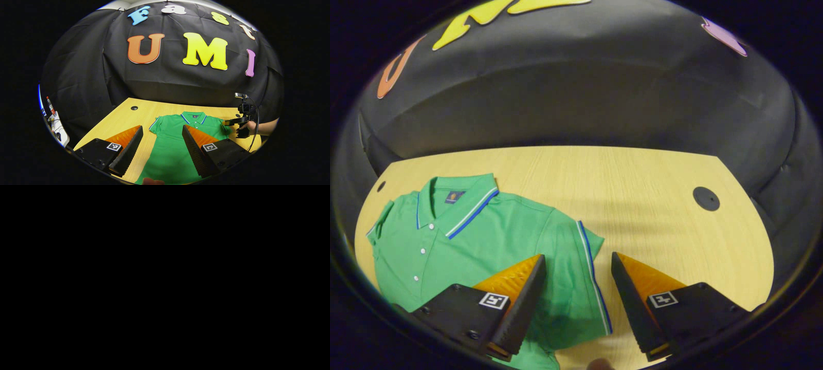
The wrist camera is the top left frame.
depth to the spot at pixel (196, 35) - 42.2 cm
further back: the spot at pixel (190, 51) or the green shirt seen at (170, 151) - the spot at pixel (190, 51)
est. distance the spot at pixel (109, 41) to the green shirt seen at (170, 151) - 101.3 cm
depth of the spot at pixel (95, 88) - 54.3 cm
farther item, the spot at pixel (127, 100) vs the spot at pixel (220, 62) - the spot at pixel (127, 100)
